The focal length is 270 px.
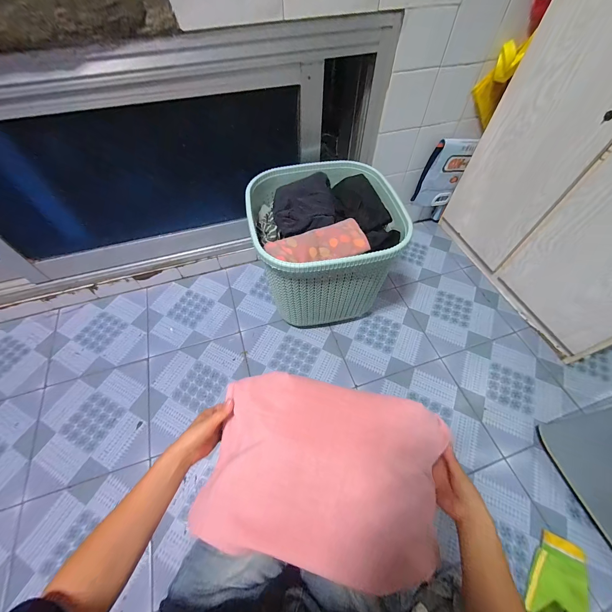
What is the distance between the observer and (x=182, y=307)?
97.0cm

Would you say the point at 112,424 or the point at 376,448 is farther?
the point at 112,424

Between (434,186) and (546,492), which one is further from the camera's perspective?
(434,186)

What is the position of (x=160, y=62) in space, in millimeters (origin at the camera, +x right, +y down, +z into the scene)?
(-312, -522, 580)

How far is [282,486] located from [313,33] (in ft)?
3.003

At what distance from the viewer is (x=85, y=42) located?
51.2 cm

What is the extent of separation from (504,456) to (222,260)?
1.078m

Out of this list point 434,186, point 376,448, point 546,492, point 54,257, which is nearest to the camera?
point 376,448

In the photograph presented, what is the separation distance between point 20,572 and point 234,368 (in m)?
0.621

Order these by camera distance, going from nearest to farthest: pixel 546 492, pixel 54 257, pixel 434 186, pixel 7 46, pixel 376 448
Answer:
pixel 376 448, pixel 7 46, pixel 546 492, pixel 54 257, pixel 434 186

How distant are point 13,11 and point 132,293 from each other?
2.326ft

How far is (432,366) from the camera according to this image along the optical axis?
863 mm

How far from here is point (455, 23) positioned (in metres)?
0.677

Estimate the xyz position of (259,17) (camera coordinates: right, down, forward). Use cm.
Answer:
(-9.7, -60.4, 56.7)

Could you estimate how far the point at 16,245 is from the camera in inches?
31.04

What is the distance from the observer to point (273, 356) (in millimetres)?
877

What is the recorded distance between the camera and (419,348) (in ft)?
2.931

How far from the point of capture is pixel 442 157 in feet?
3.066

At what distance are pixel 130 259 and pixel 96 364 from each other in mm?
365

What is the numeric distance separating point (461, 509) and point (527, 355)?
657 mm

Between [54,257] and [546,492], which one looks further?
[54,257]

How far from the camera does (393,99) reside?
0.777 m

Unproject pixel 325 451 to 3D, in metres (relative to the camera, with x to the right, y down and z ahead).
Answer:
(0.029, 0.214, 0.398)
